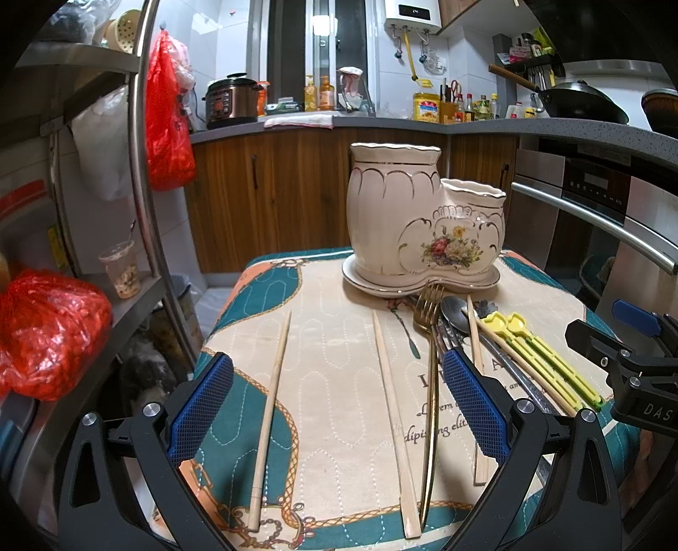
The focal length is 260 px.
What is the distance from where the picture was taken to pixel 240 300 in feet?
0.860

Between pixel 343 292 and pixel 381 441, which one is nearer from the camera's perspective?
pixel 381 441

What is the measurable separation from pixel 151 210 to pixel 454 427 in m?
0.524

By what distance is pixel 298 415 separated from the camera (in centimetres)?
14.9

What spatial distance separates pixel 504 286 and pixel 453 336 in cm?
13.3

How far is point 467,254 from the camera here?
23.4cm

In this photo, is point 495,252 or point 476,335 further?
point 495,252

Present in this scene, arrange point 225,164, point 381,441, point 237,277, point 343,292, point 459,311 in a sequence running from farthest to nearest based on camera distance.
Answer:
point 237,277
point 225,164
point 343,292
point 459,311
point 381,441

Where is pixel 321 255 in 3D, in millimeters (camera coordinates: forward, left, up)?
(351, 25, 33)

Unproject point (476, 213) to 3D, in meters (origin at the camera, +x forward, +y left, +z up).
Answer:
(0.217, -0.129, 0.063)

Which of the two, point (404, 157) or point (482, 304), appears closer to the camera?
point (404, 157)

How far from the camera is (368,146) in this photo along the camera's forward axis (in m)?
0.197

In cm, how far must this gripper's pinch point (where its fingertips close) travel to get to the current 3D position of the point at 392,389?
6.6

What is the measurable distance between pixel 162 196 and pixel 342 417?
3.517 feet

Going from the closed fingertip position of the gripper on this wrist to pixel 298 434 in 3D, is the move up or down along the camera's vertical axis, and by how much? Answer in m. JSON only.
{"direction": "down", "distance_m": 0.057}

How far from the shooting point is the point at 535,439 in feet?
0.156

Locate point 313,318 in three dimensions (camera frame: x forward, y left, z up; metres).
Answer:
(0.238, 0.024, -0.034)

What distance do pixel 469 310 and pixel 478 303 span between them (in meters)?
0.030

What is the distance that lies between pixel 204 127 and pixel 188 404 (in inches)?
56.89

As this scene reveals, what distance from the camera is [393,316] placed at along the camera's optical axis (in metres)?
0.241

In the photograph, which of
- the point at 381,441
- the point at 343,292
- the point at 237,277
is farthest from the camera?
the point at 237,277

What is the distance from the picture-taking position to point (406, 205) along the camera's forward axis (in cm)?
20.4

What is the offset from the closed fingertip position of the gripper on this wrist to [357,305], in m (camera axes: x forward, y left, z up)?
(0.127, -0.018, 0.010)

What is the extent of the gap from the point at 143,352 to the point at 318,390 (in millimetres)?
663

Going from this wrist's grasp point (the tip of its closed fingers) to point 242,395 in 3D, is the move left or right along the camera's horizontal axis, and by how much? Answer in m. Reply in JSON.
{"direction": "left", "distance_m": 0.066}

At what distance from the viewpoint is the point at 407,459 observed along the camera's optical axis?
0.390 ft

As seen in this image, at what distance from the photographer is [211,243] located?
1148 millimetres
